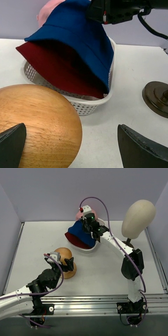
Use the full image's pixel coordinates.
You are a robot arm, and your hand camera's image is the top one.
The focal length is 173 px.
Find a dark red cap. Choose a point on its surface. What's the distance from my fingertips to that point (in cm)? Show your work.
Where the fingertips would meet: at (72, 127), depth ≈ 14.9 cm
Dark red cap: at (56, 66), depth ≈ 36.6 cm
Ahead = object depth − fingertip depth = 36.6 − 14.9 = 21.7 cm
Right of the fingertips ≈ -4.0 cm
Down from the fingertips ≈ -10.4 cm
Total distance = √(ahead² + right² + down²) = √(21.7² + (-4.0)² + (-10.4)²) = 24.4 cm
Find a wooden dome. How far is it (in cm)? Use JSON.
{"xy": [26, 119], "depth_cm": 16.5}
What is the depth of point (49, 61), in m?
0.357
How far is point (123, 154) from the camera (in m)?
0.129
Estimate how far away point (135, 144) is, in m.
0.104
